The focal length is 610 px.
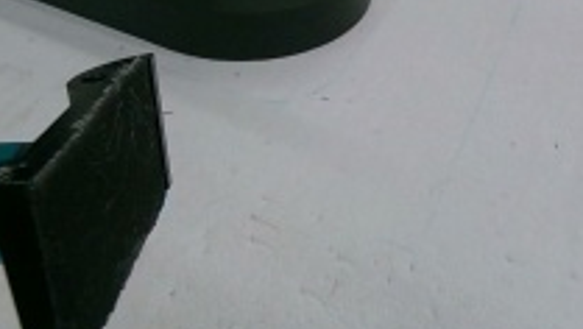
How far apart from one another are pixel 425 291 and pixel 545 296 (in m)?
0.043

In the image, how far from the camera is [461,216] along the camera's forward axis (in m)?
0.242

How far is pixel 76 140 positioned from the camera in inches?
3.18

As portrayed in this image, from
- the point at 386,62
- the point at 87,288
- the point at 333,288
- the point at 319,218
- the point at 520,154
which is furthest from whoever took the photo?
the point at 386,62

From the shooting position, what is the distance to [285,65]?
1.031 feet

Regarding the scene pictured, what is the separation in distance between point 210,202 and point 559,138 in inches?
6.34

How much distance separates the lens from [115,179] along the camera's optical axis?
9.2 centimetres

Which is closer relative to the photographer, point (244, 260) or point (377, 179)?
point (244, 260)

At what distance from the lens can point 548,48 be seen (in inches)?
12.76

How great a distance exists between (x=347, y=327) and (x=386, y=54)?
162mm

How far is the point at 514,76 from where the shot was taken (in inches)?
12.07

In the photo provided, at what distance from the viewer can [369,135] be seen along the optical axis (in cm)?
27.6

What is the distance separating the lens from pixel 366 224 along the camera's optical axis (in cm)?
24.0

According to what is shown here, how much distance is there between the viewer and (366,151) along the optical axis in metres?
0.268

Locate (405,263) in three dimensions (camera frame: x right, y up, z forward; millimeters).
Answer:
(43, -37, 228)

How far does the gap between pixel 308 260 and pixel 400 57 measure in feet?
0.457

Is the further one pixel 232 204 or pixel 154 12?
pixel 154 12

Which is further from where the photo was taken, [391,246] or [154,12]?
[154,12]

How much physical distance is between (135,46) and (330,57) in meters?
0.105

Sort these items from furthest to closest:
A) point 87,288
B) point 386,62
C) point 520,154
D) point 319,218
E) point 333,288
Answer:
point 386,62
point 520,154
point 319,218
point 333,288
point 87,288

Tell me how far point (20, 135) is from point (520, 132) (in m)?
0.227

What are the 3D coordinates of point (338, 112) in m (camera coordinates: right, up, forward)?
(0.023, 0.025, 0.288)

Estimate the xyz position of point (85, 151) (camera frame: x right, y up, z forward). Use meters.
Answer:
(-0.027, 0.002, 0.083)
